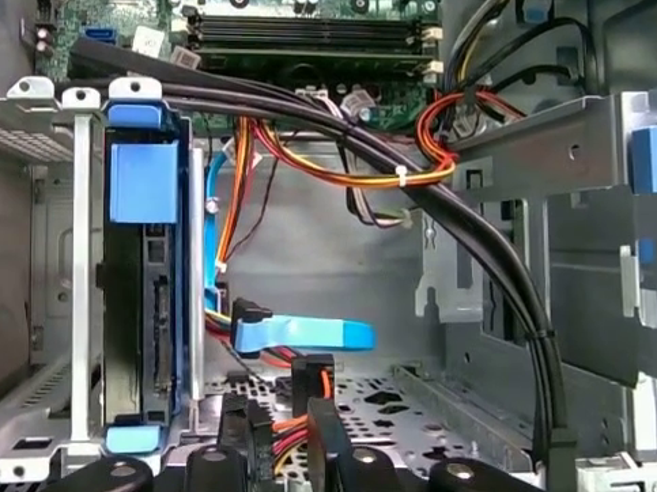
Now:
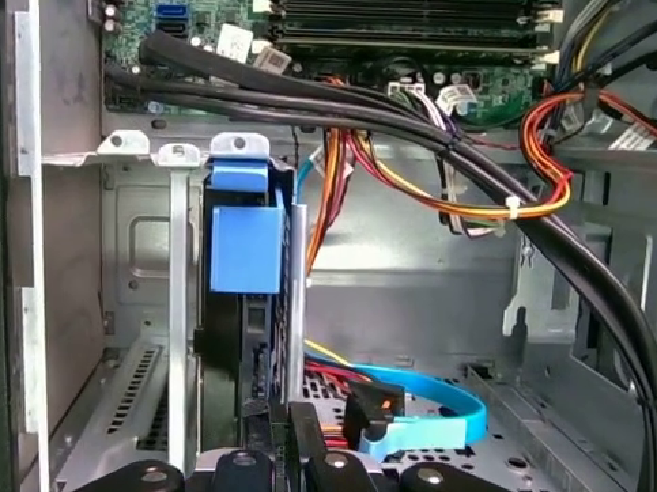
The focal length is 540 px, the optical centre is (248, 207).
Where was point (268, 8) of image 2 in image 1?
[185, 28]
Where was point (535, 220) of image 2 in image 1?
[423, 188]
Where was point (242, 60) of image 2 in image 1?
[155, 55]
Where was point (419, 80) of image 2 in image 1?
[323, 88]
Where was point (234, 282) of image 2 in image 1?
[132, 212]
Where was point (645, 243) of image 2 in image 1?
[522, 208]
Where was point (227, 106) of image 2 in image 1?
hidden
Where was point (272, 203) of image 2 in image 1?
[168, 142]
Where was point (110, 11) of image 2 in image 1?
[42, 34]
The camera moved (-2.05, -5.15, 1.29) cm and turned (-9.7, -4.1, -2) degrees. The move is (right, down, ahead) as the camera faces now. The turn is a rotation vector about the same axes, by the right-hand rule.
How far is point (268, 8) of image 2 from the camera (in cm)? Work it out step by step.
Match in image 1: (185, 28)
Lens distortion: small
Without the rotation = (185, 28) rotated by (9.7, 4.1, 2) degrees = (229, -81)
Parallax in y = -81 - 8 = -89 px
Pixels from centre = -81 - 207 = -288 px
Depth = (focal length × move down - pixels from centre × move ahead) / parallax = (540 × (-5.15) - (-288) × 1.29) / (-89) = (-2781 - (-371.52)) / (-89) = -2409.48 / (-89) = 27.1 cm
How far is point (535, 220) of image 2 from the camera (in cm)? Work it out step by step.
Match in image 1: (423, 188)
Lens distortion: small
Without the rotation = (423, 188) rotated by (9.7, 4.1, 2) degrees = (473, 100)
Parallax in y = 100 - 220 = -120 px
Pixels from centre = 100 - 207 = -107 px
Depth = (focal length × move down - pixels from centre × move ahead) / parallax = (540 × (-5.15) - (-107) × 1.29) / (-120) = (-2781 - (-138.03)) / (-120) = -2642.97 / (-120) = 22.0 cm
